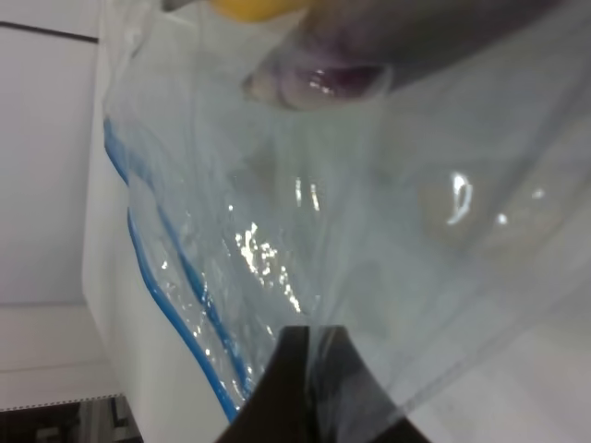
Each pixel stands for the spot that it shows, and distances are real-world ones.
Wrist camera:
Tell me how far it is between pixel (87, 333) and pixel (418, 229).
A straight line from pixel (87, 333) to pixel (418, 229) would be 125 centimeters long.
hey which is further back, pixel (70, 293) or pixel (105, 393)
Of the pair pixel (70, 293) and pixel (105, 393), the one farther out is pixel (105, 393).
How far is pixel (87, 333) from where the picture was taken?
The camera is separated from pixel (87, 333) by 131 centimeters.
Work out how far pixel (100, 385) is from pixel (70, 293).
The direct distance between pixel (100, 385) and pixel (70, 293) works out to 65 centimeters.
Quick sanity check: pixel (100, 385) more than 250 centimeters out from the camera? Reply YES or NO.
NO
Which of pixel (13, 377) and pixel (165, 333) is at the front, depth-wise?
Looking at pixel (13, 377) and pixel (165, 333), the camera sits closer to pixel (165, 333).
